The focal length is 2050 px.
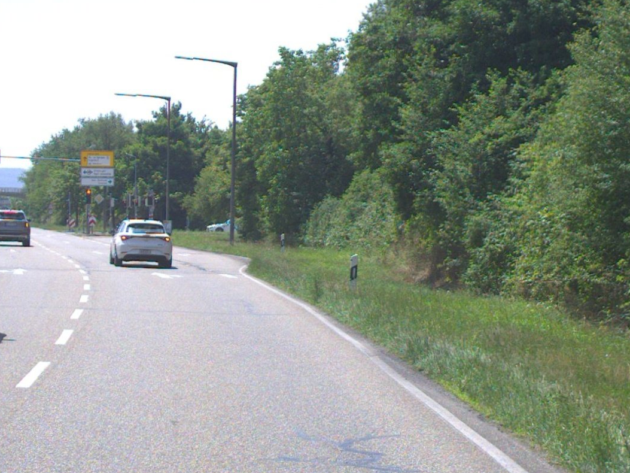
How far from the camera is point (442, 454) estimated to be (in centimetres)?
1391

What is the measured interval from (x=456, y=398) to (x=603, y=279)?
14.5 meters

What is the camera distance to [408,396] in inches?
739

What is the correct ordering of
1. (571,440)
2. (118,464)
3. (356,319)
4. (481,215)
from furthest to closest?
(481,215)
(356,319)
(571,440)
(118,464)

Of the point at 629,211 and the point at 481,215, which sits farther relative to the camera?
the point at 481,215

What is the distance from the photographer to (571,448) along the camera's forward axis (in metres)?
13.8

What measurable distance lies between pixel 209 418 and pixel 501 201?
31.2 metres

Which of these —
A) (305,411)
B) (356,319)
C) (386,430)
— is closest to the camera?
(386,430)

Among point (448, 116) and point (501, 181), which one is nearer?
point (501, 181)

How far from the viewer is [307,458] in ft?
44.5

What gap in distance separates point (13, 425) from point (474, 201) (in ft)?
106

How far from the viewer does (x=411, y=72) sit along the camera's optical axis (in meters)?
53.1

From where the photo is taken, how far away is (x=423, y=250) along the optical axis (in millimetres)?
63601

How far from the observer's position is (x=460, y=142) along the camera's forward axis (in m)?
48.6

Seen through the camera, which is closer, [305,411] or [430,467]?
[430,467]

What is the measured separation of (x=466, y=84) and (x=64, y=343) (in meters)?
26.6

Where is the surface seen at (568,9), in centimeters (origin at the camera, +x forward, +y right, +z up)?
(4734, 579, 517)

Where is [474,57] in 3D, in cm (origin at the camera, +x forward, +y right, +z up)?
(5141, 398, 442)

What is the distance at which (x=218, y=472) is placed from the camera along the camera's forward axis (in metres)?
12.6

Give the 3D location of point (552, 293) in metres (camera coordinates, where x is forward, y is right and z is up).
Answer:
(38.22, 4.40, -1.06)

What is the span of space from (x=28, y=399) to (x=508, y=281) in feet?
89.9

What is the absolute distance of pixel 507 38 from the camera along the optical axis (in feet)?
161

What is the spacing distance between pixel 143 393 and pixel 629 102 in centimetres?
1395
